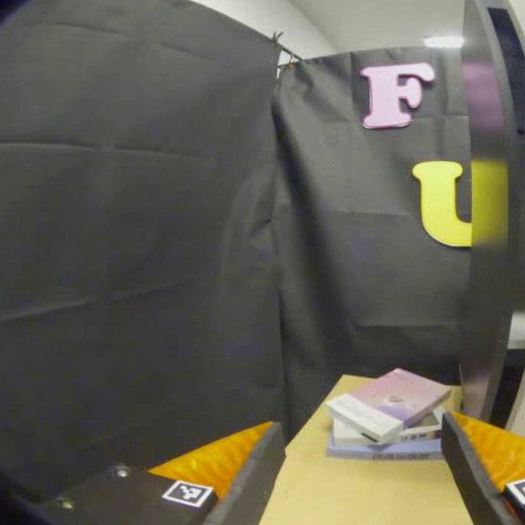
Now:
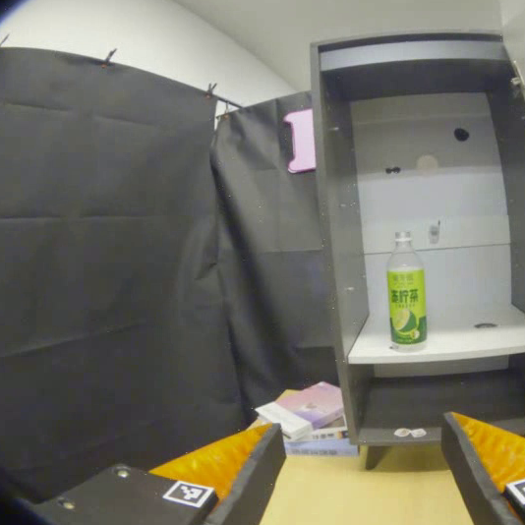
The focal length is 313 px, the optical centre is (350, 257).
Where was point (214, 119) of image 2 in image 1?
[277, 67]
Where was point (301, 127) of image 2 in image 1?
[380, 82]
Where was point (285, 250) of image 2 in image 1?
[356, 211]
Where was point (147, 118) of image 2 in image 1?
[209, 51]
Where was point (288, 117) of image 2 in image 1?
[365, 71]
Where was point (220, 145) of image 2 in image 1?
[284, 92]
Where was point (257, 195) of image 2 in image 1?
[326, 148]
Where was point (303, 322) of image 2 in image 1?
[369, 296]
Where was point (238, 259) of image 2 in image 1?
[298, 218]
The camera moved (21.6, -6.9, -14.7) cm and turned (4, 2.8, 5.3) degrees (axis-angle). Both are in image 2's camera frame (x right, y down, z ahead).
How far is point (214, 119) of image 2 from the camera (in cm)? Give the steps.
In image 1: (277, 67)
Lens distortion: too large to triangulate
Estimated depth: about 133.5 cm
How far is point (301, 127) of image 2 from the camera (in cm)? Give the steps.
In image 1: (380, 82)
Lens distortion: too large to triangulate
Estimated depth: about 128.4 cm
